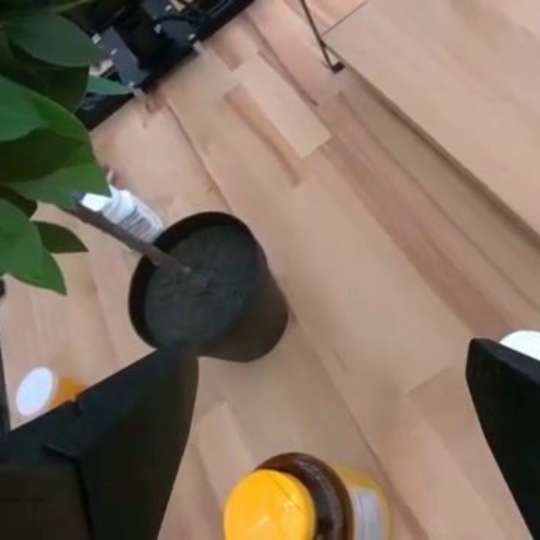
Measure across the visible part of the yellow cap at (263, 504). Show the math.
Actual size ≈ 4.6 cm
Opposite edges: (227, 504), (312, 504)
Apparent size = 312 − 227 = 85 px
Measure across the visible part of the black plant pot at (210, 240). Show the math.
Actual size ≈ 11.7 cm
Opposite edges: (200, 353), (224, 213)
Apparent size = √((224 − 200)² + (353 − 213)²) = 142 px
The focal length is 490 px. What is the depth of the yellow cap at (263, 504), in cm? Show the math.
Distance from the camera = focal length × actual size ÷ apparent size = 490 × 4.6 ÷ 85 = 26.5 cm
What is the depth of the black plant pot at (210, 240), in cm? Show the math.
Distance from the camera = focal length × actual size ÷ apparent size = 490 × 11.7 ÷ 142 = 40.4 cm
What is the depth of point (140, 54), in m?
0.690
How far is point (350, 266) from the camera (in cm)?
44.6
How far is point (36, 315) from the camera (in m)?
0.595
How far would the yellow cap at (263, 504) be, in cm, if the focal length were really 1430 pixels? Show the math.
Distance from the camera = focal length × actual size ÷ apparent size = 1430 × 4.6 ÷ 85 = 77.4 cm
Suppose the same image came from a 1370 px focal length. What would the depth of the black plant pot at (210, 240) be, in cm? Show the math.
Distance from the camera = focal length × actual size ÷ apparent size = 1370 × 11.7 ÷ 142 = 112.9 cm
